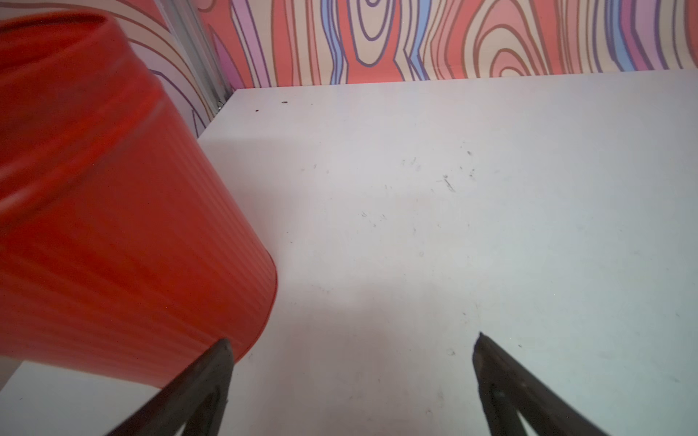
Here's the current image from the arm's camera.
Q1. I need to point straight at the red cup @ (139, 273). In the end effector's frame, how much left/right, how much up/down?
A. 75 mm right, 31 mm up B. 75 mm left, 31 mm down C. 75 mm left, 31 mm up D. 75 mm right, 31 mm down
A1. C

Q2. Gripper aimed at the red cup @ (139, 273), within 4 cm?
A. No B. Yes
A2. A

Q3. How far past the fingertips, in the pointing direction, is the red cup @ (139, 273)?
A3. 6 mm

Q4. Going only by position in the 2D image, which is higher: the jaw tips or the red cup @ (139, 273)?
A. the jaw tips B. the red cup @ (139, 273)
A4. B

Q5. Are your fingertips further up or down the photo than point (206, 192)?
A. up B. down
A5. B

